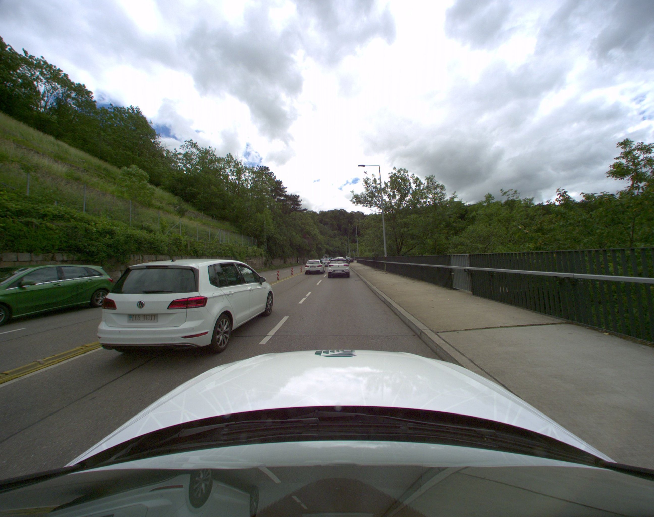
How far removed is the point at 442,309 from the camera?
6.26 meters

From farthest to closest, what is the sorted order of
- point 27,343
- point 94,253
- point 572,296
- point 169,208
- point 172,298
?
point 169,208
point 94,253
point 27,343
point 572,296
point 172,298

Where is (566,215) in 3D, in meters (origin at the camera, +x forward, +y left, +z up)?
(6.95, -6.66, 1.17)

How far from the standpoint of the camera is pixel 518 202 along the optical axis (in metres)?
17.5

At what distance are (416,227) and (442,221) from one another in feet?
11.8

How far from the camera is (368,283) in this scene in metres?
13.6

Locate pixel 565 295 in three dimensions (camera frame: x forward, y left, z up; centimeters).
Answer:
(459, -438, -71)

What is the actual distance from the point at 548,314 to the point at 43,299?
1295 centimetres

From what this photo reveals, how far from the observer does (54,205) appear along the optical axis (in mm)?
11902

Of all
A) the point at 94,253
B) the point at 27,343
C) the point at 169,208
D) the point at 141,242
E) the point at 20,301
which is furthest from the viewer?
the point at 169,208

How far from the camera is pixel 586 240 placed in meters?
6.04

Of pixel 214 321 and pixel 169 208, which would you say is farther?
pixel 169 208

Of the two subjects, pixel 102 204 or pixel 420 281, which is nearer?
pixel 420 281

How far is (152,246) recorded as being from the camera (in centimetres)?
1503

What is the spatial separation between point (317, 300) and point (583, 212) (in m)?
8.79

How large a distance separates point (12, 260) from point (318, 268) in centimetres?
1746

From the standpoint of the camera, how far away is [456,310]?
5.91 metres

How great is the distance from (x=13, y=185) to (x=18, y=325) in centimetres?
995

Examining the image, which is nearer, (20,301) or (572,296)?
(572,296)

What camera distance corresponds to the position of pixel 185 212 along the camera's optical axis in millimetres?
30592

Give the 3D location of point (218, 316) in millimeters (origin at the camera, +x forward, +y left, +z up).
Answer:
(3974, 1839, -952)

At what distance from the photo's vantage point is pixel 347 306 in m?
8.04

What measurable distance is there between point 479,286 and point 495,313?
228 cm
